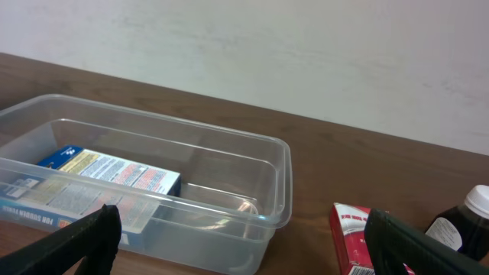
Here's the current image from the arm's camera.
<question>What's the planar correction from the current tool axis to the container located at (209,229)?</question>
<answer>I'd say 2.9 cm to the left and 9.4 cm down.</answer>
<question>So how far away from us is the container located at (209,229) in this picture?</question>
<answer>The depth is 21.8 cm.</answer>
